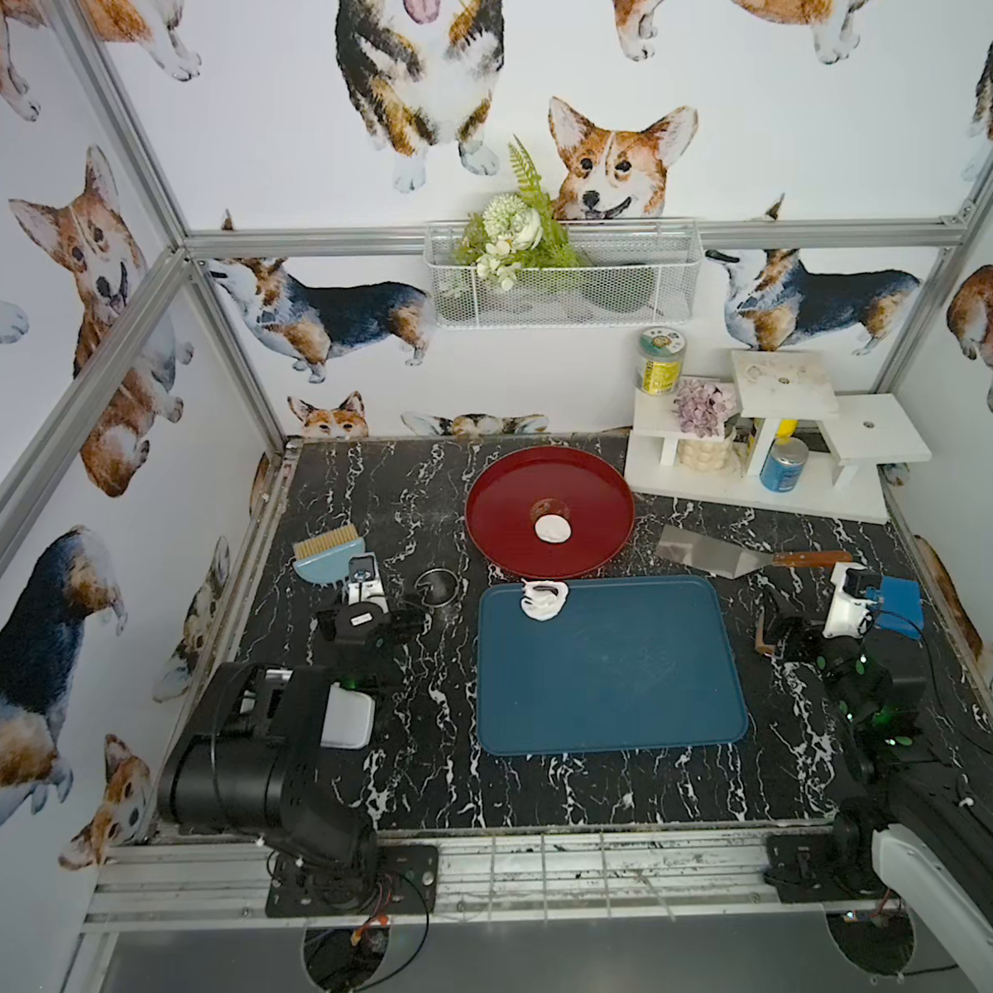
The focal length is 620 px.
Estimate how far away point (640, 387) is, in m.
1.08
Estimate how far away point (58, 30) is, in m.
0.72
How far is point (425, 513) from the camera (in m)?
1.12
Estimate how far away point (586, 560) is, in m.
1.02
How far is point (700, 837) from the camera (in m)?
0.79
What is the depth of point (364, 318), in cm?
106.4
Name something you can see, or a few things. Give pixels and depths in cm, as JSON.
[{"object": "white dough piece", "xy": [542, 600], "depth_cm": 98.3}, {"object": "white tiered shelf stand", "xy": [779, 435], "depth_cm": 108.2}, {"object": "blue bottle yellow cap", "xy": [784, 464], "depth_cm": 108.2}, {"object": "yellow green can", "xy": [660, 352], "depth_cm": 103.2}, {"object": "artificial green white plant", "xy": [513, 231], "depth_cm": 80.1}, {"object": "purple flower pot", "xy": [707, 412], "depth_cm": 96.6}]
